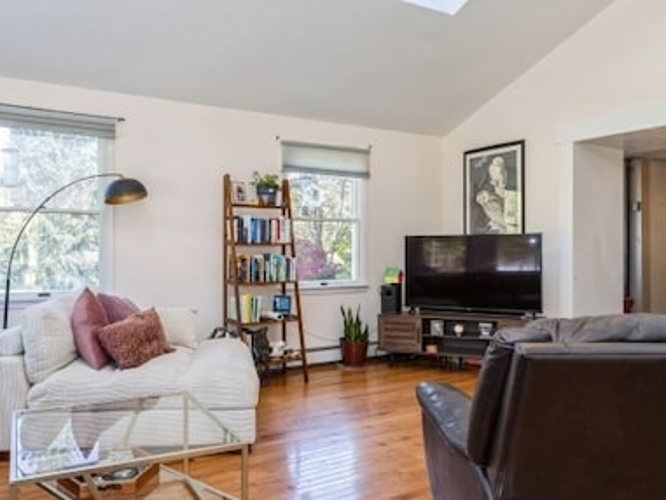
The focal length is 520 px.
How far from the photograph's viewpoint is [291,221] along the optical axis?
4512 millimetres

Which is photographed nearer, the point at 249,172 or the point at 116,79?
the point at 116,79

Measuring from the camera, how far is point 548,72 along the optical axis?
483cm

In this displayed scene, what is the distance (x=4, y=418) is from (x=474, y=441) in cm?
235

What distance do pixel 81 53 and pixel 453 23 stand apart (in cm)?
274

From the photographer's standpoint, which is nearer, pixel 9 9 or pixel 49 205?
pixel 9 9

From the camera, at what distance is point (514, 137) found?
16.8 ft

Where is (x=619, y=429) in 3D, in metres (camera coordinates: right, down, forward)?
(0.70, 0.45, 1.41)

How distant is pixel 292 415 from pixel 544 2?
3559mm

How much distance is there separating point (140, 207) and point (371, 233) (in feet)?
7.56

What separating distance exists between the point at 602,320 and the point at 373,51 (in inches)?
126

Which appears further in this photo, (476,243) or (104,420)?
(476,243)

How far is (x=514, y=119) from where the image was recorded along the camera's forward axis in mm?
5103

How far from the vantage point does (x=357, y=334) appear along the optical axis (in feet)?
16.3

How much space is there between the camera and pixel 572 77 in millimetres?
4660

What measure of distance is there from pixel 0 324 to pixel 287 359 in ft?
7.22

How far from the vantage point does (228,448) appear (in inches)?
71.2

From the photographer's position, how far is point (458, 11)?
13.1 feet

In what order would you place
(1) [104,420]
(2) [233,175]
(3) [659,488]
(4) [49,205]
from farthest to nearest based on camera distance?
(2) [233,175] > (4) [49,205] > (1) [104,420] > (3) [659,488]

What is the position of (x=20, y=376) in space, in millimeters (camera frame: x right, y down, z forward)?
(-1629, 660, 2552)

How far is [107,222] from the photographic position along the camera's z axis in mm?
3826

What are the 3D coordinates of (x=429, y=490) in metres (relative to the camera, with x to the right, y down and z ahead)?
(0.42, 1.09, 2.47)

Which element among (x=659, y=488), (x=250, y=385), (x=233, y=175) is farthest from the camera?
(x=233, y=175)
